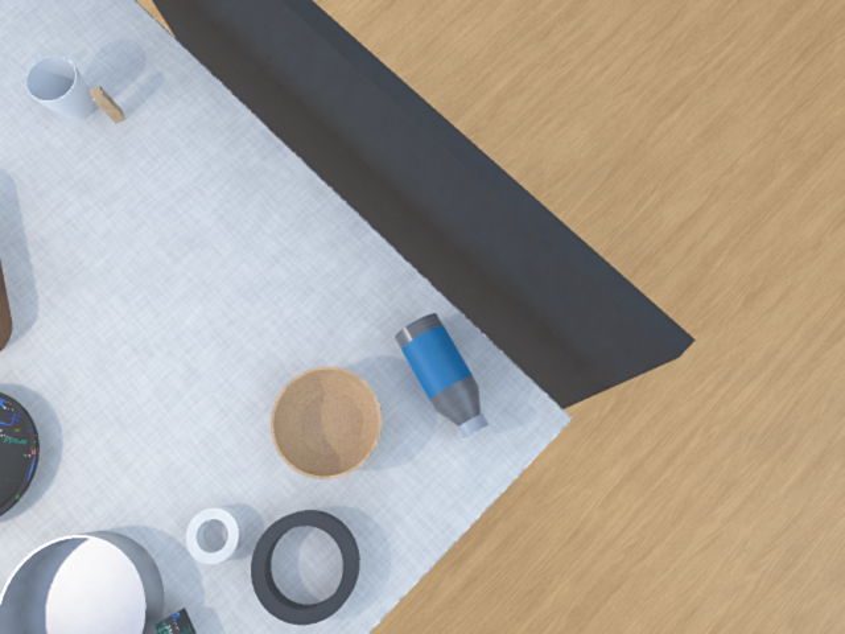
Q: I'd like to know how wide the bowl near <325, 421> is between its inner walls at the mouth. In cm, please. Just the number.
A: 10.4
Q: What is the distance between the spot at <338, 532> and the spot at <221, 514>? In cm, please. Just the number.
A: 11.9
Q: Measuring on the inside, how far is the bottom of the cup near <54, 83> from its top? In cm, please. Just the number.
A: 4.9
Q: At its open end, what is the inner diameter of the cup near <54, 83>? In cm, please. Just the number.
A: 5.4
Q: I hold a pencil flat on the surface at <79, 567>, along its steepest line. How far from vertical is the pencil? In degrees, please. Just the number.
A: 90
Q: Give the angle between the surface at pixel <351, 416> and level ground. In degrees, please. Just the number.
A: 0
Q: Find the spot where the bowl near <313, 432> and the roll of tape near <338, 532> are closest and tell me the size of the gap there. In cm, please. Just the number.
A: 3.4
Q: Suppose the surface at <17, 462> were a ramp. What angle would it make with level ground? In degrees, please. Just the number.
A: 0
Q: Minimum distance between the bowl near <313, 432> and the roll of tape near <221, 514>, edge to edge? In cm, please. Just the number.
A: 7.7
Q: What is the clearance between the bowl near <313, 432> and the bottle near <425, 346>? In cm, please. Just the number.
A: 4.5
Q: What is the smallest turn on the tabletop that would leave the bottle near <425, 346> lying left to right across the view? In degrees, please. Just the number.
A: 61
